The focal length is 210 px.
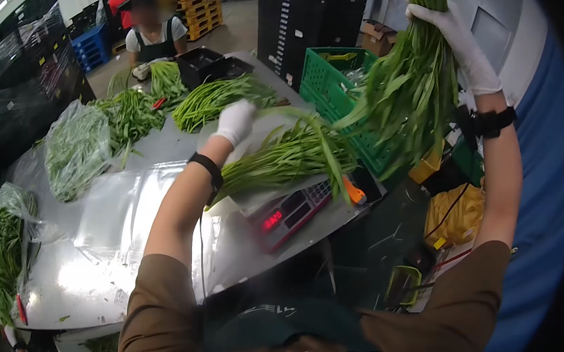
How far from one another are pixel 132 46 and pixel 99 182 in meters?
0.92

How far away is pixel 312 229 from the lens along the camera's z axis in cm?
55.9

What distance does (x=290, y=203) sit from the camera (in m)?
0.54

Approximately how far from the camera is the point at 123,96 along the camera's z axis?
0.73 meters

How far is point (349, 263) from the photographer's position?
1326 millimetres

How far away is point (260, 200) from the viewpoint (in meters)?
0.48

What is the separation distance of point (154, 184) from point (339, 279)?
120.8 centimetres

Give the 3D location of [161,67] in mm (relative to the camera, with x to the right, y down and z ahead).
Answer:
(-603, -551, 836)

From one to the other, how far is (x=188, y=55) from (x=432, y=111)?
0.95m

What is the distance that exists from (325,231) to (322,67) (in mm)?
646

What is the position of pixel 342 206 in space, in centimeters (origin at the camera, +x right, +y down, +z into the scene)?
(17.9, 8.9, 59.9)

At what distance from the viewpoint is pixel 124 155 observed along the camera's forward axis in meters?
0.64

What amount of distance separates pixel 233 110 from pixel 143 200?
0.40m

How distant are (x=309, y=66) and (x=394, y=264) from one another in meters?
1.48

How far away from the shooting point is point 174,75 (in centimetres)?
84.4

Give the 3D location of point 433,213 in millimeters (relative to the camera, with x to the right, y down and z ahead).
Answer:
(1336, 339, 1473)

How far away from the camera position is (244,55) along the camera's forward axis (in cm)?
98.2

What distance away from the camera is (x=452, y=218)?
1.25 metres
